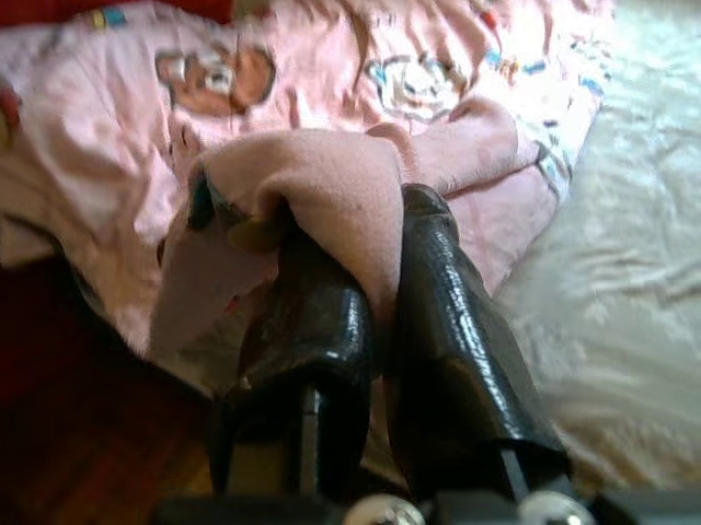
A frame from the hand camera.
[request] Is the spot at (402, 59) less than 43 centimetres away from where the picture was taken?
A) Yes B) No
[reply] B
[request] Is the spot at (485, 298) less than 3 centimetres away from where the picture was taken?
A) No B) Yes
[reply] A
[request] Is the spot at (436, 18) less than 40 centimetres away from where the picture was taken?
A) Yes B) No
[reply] B
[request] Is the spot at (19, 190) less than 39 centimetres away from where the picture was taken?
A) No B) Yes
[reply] A
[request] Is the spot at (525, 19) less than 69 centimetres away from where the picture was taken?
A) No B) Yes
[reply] A
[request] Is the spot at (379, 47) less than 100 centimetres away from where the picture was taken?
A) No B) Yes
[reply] B
